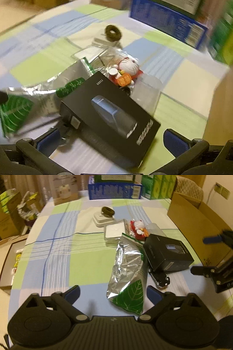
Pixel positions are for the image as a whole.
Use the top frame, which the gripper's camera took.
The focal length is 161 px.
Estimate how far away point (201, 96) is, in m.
0.331
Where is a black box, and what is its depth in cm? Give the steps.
Pixel: (109, 117)
Edges: (74, 90), (145, 152)
Span in the image = √((145 - 74)² + (152 - 90)²) = 94 px
Actual span ≈ 11.7 cm
Depth = focal length × actual span / span in the image = 161 × 11.7 / 94 = 20.0 cm
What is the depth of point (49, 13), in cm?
49.7
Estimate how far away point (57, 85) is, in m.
0.237
